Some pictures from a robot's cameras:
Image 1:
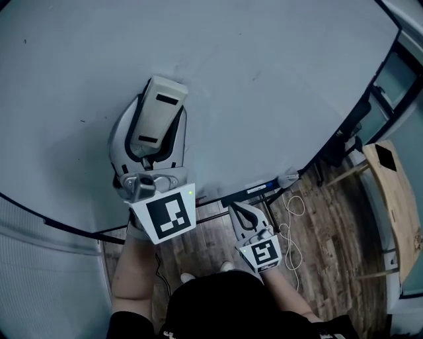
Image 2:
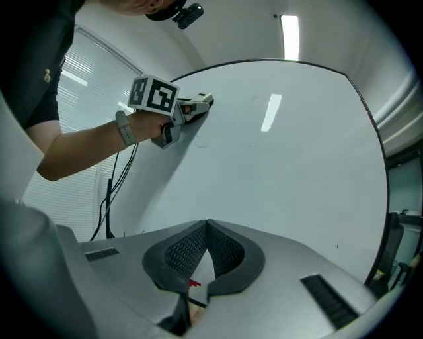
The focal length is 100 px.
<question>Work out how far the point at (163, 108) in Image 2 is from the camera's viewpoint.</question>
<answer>16.9cm</answer>
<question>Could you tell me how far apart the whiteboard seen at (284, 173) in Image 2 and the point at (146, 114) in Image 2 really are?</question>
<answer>30.8cm</answer>
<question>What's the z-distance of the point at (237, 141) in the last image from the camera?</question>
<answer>22.6cm</answer>
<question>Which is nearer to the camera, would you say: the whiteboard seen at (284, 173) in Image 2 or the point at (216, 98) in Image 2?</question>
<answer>the whiteboard seen at (284, 173) in Image 2</answer>
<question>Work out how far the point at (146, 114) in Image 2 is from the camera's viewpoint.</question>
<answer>17.1cm</answer>
